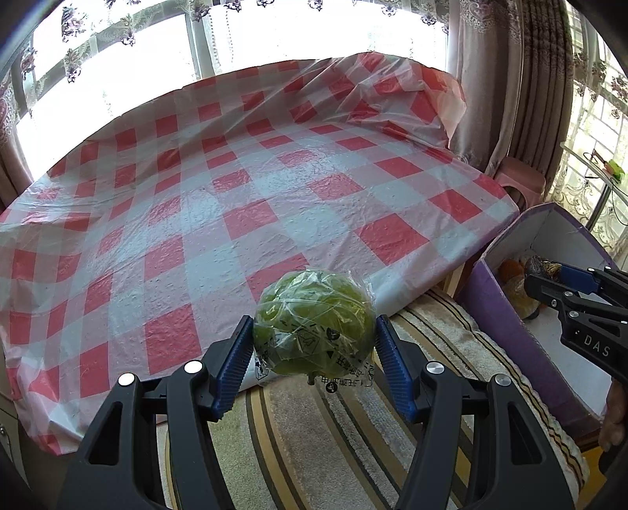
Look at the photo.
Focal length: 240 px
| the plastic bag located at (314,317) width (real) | 5.4 cm |
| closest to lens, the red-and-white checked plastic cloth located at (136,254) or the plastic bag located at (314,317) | the plastic bag |
